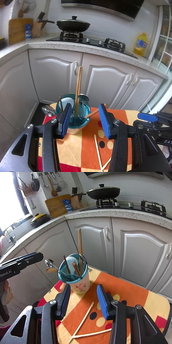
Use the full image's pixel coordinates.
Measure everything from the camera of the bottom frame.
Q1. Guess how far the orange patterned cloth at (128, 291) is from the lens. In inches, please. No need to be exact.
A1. around 12 in

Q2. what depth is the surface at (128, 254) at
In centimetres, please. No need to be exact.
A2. around 55 cm

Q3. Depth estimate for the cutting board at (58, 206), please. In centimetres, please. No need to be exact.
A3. around 85 cm

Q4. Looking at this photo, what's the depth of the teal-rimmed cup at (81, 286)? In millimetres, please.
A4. around 296 mm

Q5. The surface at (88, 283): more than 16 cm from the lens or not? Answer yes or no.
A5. yes

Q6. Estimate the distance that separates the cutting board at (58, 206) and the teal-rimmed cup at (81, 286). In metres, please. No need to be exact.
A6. around 1.02 m

